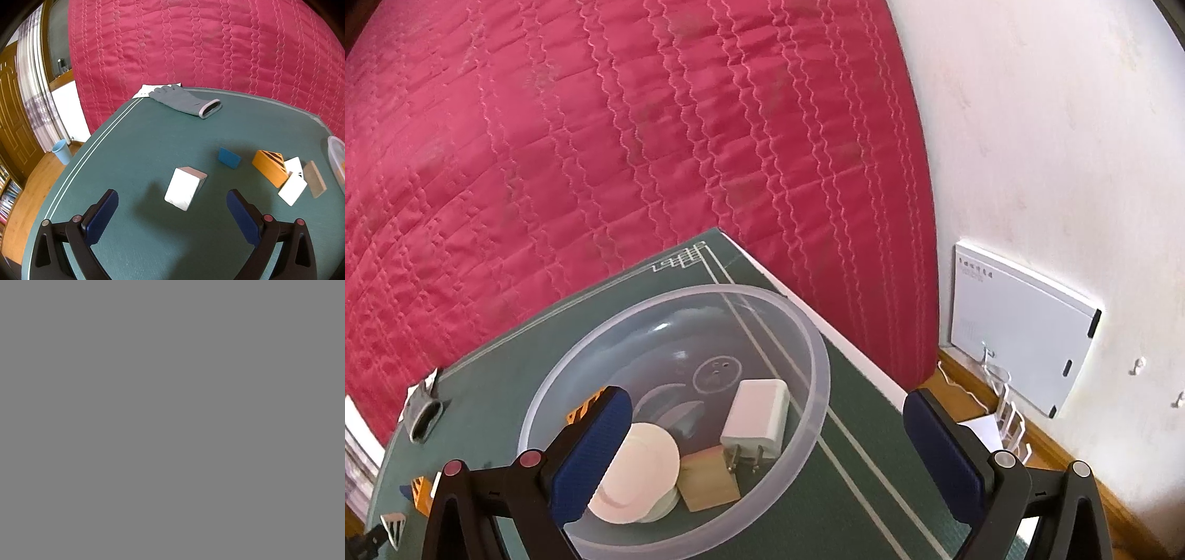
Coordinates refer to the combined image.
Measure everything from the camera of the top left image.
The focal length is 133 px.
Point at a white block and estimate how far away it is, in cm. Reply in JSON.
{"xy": [183, 190], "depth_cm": 13.6}
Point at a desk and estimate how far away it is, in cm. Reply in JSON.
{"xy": [140, 140], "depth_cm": 23.0}
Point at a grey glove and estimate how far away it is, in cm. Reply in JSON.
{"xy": [185, 101], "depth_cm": 29.5}
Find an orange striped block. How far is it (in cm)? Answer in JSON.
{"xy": [269, 167], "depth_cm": 14.1}
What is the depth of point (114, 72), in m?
0.434
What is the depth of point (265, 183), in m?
0.146
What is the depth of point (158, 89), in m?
0.363
